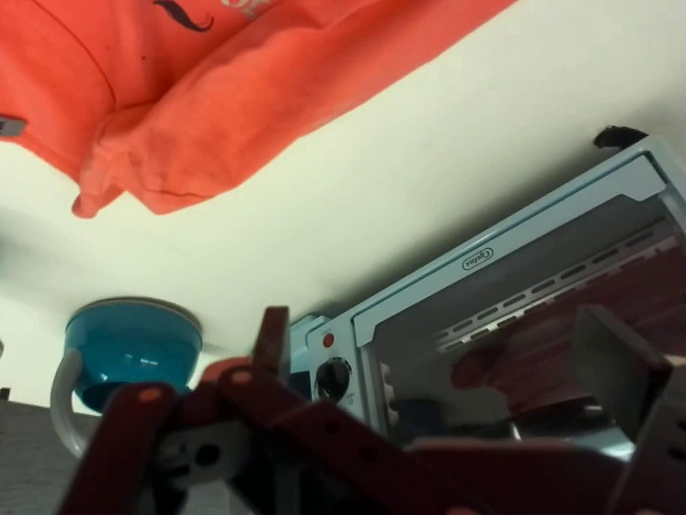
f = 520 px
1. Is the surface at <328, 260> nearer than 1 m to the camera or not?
yep
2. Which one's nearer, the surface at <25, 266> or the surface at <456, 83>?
the surface at <456, 83>
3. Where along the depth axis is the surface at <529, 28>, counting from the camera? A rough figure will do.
0.30 m
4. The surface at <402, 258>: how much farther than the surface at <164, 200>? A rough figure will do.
0.15 m
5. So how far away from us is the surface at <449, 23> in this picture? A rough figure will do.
0.27 m
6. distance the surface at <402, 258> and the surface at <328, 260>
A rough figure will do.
0.06 m
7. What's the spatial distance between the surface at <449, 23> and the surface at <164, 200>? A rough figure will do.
0.18 m
